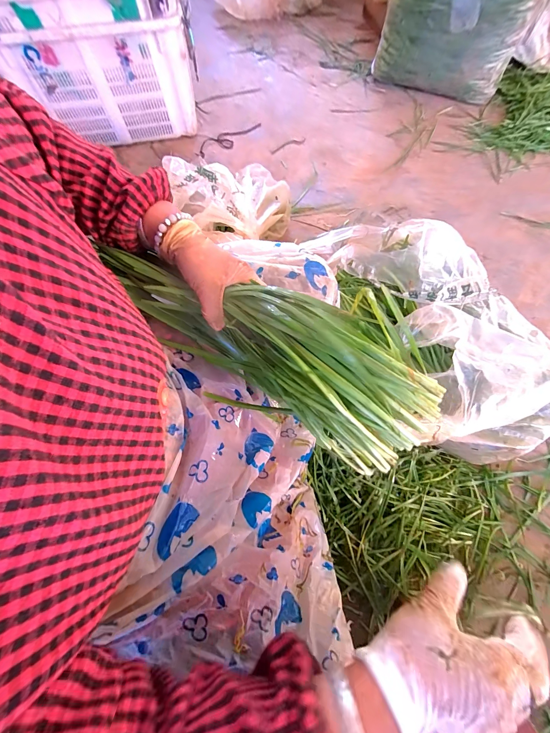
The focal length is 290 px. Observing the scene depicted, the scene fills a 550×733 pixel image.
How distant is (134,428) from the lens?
0.699 feet

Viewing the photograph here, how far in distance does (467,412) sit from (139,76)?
150.6cm

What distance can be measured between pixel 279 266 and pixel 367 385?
245 mm

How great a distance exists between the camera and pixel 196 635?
30.2cm

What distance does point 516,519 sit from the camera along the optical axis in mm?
730

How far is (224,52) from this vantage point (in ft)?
5.32

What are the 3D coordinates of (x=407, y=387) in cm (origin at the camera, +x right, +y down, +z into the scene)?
(12.2, 1.9, 26.7)

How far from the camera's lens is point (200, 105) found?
138.5 centimetres

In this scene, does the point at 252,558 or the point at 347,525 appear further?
the point at 347,525

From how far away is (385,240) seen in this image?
639 mm

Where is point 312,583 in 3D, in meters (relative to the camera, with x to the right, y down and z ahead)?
(0.049, 0.286, 0.381)

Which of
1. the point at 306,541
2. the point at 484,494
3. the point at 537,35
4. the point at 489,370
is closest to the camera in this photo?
the point at 306,541

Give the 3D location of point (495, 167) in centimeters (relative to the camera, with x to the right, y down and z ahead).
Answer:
(88.8, -80.0, 116.5)

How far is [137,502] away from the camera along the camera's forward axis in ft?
0.71

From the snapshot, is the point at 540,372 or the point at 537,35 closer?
the point at 540,372

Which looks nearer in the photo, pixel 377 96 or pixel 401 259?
pixel 401 259

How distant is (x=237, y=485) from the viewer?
0.36 meters

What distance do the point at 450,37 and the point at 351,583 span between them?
6.262 feet

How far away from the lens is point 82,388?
0.17m

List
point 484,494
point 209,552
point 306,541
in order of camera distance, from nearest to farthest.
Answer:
point 209,552, point 306,541, point 484,494

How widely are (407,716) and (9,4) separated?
1.72 m

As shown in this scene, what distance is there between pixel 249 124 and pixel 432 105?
0.86 metres

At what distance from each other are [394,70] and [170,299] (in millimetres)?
1693
